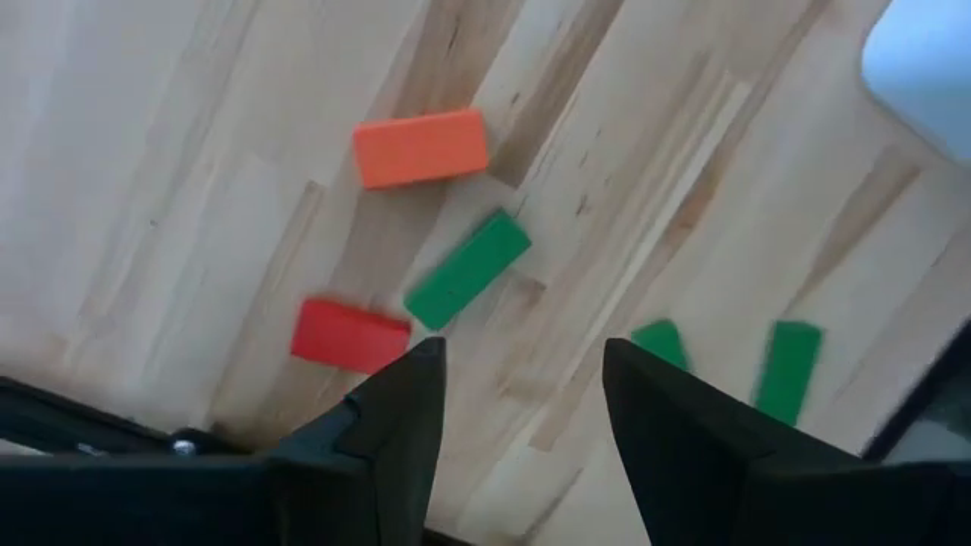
Q: When the gripper slides sideways to push the deep red bar at (351, 334), which side of the gripper trails, left or right, from the camera's view?
A: right
Q: If the deep red bar at (351, 334) were slid left in the camera's view with the gripper held still, would the two get closer?
A: no
Q: To get farther from the orange-red bar at (421, 146), which way should the gripper slide sideways in the camera's view, right or left?
A: right
